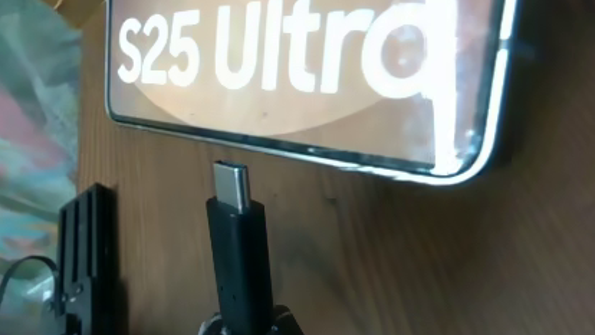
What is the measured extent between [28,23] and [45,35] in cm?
3.0

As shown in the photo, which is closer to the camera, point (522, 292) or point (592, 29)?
point (522, 292)

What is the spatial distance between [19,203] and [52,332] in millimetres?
754

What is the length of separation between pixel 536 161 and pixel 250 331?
0.732 ft

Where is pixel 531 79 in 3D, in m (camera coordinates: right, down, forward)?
(0.130, -0.049, 0.281)

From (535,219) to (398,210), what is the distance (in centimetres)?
7.0

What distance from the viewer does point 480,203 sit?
0.265 metres

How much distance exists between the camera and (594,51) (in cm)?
27.0

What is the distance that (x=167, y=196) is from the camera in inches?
15.94

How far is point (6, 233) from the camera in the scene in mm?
1047

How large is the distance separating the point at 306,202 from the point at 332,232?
0.104 feet

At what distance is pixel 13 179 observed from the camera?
0.917 meters

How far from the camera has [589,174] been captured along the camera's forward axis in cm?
24.5

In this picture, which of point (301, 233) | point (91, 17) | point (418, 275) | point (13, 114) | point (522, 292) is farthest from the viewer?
point (13, 114)

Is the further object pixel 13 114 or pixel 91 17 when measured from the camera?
pixel 13 114

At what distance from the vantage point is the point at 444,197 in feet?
0.906

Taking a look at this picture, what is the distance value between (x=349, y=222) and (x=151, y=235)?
188mm

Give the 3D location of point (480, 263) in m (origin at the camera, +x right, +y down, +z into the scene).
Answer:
(0.093, 0.050, 0.251)

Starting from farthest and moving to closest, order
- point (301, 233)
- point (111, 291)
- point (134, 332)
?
1. point (111, 291)
2. point (134, 332)
3. point (301, 233)

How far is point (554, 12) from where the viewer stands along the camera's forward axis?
291mm

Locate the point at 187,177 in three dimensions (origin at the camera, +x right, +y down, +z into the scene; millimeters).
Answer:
(-97, 9, 401)

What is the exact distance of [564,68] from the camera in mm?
274
